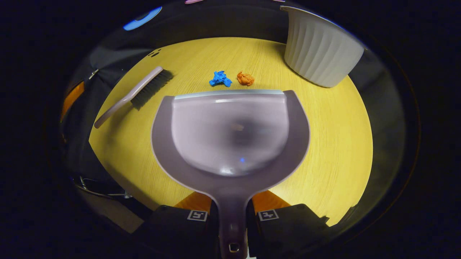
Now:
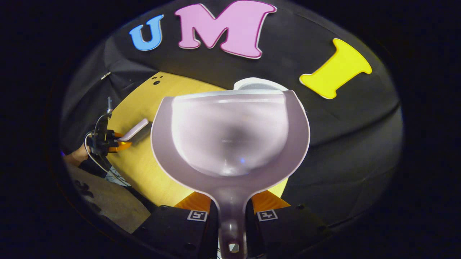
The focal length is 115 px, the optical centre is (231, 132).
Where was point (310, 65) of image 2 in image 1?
out of view
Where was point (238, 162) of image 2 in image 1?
moved
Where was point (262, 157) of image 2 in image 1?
moved
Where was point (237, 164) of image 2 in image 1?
moved
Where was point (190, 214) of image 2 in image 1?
on the gripper
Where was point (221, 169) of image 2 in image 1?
moved
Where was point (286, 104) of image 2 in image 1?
moved
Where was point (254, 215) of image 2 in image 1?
on the gripper
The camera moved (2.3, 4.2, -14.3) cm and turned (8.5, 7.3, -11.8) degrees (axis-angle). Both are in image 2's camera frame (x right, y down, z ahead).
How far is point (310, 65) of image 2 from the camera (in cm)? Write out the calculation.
Same point in image 1: out of view, so can't triangulate
Depth by eye ≈ 22.3 cm
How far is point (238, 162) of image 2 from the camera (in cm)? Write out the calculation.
Same point in image 1: it moved, so can't triangulate
Depth by eye ≈ 15.2 cm
